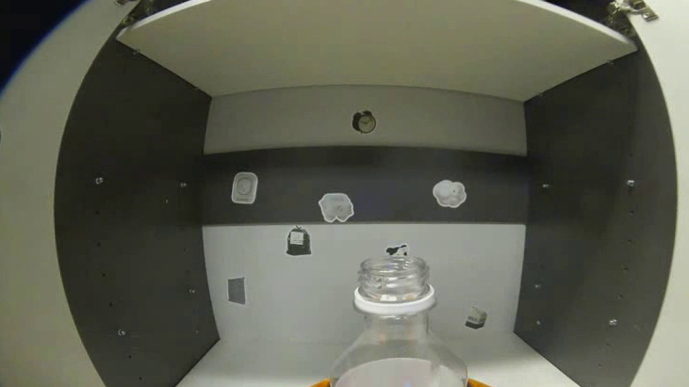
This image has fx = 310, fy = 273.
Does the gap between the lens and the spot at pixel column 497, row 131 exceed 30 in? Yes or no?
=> No.
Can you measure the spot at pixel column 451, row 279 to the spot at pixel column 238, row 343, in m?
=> 0.351 m.
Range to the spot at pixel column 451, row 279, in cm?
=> 39.5 cm.
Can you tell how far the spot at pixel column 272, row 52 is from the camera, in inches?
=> 12.4 in.
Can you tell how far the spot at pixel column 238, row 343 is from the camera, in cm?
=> 40.0 cm.
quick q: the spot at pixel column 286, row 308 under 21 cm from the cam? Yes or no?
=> No.
